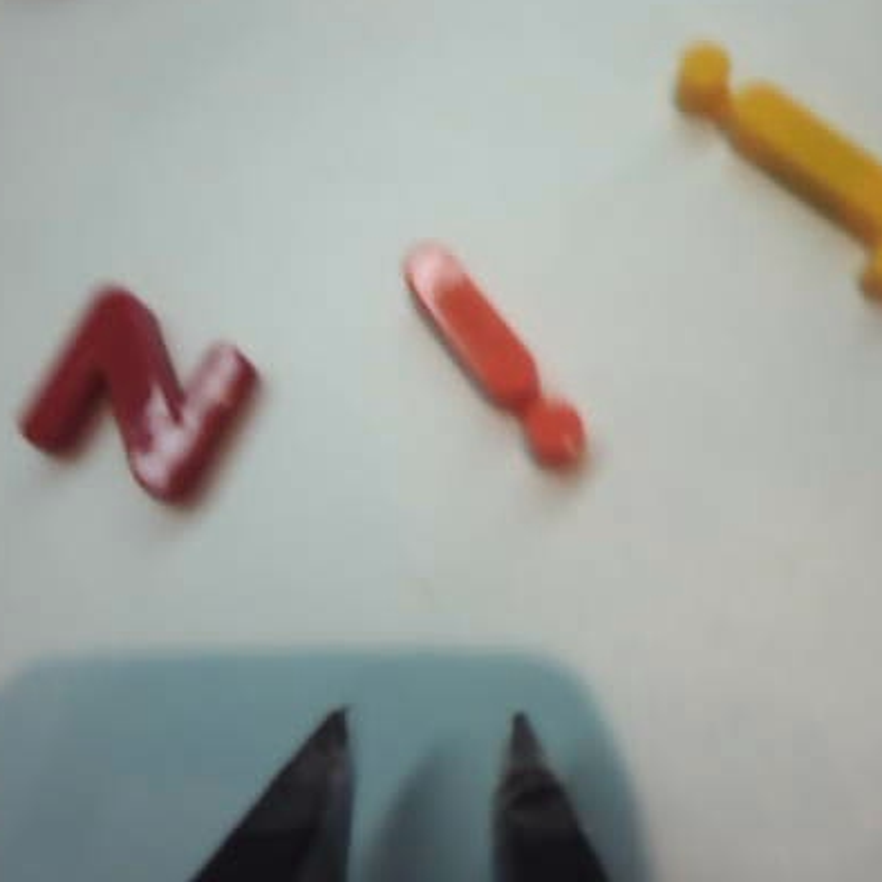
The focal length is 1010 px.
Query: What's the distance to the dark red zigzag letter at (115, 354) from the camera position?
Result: 12.6 centimeters
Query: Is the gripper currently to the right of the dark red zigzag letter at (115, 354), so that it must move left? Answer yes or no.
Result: yes
